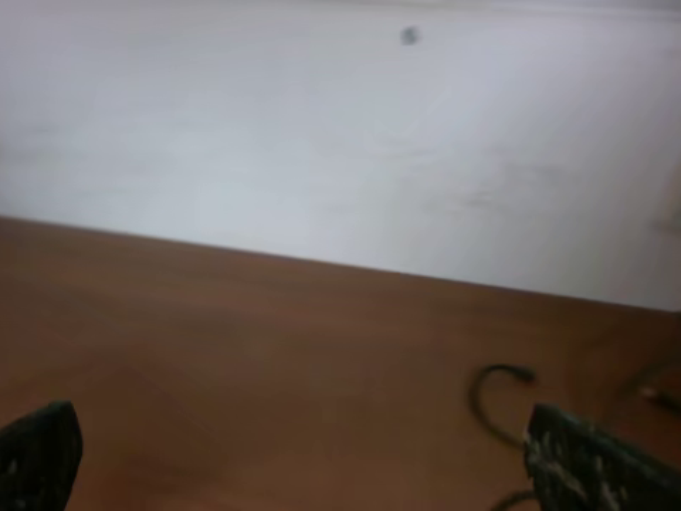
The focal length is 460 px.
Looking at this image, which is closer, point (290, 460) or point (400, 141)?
point (290, 460)

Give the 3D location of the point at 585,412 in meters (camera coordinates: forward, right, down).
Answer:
(0.531, 0.271, 0.174)

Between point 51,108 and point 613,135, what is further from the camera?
point 51,108

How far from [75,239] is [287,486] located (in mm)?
553

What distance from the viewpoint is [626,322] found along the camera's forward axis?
66.8 cm

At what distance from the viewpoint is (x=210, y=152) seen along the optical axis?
0.657 meters

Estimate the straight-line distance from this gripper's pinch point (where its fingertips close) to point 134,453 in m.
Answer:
0.424

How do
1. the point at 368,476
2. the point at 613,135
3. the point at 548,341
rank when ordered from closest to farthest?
1. the point at 368,476
2. the point at 613,135
3. the point at 548,341

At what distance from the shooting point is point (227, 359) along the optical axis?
547mm

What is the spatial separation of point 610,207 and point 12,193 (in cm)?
92.7

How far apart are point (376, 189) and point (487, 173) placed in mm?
147

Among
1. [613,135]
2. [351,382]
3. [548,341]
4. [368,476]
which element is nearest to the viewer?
[368,476]

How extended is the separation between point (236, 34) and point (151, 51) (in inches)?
4.82

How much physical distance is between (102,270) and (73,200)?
0.530 ft

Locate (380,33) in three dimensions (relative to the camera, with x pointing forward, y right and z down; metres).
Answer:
(0.544, 0.047, -0.261)

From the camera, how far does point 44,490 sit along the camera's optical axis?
7.9 centimetres

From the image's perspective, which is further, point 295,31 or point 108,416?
point 295,31

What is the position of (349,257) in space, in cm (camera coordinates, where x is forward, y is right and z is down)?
(72.4, 1.3, 0.3)

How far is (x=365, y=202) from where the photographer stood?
668mm

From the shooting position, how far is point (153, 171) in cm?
68.6

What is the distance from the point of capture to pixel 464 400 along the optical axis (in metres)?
0.527

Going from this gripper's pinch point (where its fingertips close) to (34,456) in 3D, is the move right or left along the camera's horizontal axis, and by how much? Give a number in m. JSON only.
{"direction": "left", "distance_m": 0.045}

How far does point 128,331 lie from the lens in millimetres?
571

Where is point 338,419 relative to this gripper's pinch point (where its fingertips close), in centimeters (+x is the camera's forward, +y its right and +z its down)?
(39.7, 0.4, 14.0)

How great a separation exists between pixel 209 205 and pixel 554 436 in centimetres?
67.6

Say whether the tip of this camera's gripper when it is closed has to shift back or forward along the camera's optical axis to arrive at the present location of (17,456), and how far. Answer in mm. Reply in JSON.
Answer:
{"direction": "back", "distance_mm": 24}

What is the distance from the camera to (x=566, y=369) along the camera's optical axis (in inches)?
22.92
